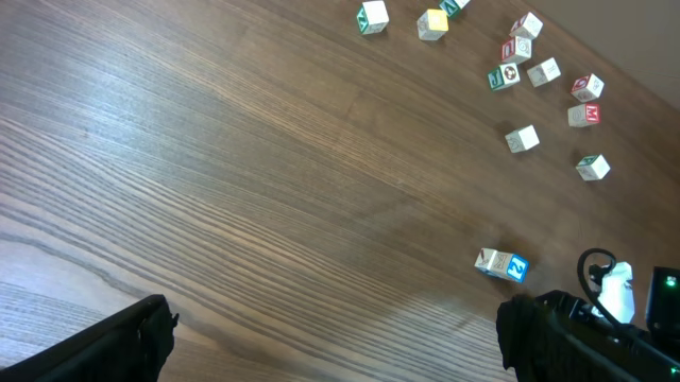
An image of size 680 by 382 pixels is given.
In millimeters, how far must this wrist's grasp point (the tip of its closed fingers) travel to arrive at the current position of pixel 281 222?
339

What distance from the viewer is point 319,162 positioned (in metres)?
0.446

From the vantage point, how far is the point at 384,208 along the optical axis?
1.533 ft

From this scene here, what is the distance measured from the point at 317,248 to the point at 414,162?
182 millimetres

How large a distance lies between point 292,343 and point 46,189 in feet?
1.051

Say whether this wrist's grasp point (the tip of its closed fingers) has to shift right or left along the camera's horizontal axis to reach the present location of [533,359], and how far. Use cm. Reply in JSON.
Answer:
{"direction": "right", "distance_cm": 4.8}

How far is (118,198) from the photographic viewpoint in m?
0.379

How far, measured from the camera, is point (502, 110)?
537mm

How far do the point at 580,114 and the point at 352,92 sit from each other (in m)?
0.388

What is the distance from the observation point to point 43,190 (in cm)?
36.0

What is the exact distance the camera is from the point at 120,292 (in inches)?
14.68

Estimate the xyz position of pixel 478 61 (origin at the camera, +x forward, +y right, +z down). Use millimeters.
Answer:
(532, 215, -203)

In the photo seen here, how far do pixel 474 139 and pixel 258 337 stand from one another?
1.334 ft

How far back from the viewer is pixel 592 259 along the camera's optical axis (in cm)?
56.5

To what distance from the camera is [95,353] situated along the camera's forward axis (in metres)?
0.066

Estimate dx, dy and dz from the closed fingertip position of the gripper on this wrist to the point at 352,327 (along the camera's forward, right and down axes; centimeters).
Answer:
(34.7, 1.6, 14.0)

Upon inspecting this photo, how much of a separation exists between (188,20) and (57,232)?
281mm

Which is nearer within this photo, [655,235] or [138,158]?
[138,158]

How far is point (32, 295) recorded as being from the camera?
351mm

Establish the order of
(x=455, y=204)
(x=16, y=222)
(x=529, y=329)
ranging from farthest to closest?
(x=455, y=204) > (x=16, y=222) > (x=529, y=329)

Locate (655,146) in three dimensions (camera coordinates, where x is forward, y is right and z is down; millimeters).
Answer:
(630, 581, -83)

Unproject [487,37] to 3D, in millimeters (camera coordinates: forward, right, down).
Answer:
(541, 232, -244)

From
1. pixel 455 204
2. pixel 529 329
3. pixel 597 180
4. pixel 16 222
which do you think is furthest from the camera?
pixel 597 180

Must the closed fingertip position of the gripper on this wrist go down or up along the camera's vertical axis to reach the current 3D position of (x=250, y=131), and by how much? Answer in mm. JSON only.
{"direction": "up", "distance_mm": 109}

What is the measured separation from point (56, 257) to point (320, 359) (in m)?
0.314

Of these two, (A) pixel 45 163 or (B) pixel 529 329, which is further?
(A) pixel 45 163

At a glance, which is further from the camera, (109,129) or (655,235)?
(655,235)
